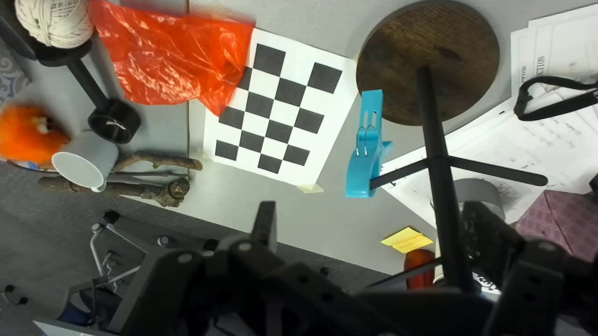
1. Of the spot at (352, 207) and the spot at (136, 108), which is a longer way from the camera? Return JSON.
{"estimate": "spot at (352, 207)"}
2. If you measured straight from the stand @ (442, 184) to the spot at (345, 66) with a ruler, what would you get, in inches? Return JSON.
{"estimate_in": 9.1}
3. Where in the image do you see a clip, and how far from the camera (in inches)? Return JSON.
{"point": [369, 144], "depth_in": 13.6}
